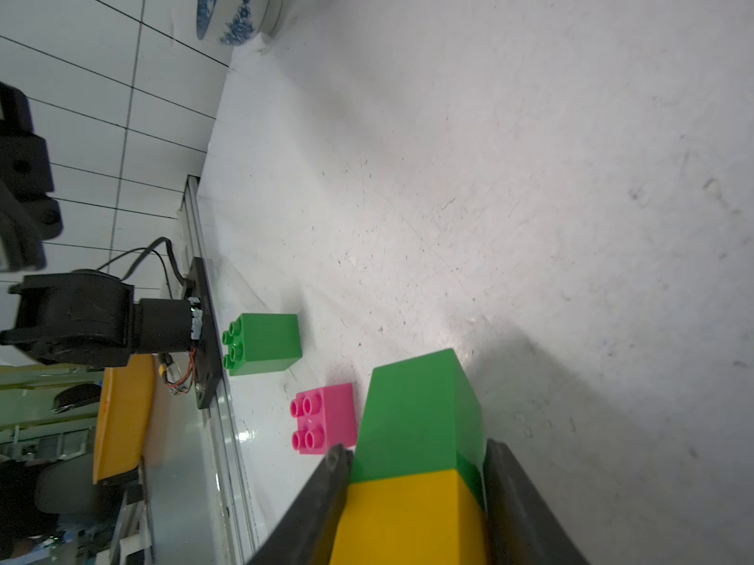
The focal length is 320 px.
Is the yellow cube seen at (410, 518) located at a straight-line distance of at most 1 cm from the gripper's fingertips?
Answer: No
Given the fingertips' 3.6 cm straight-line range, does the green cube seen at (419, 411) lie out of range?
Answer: No
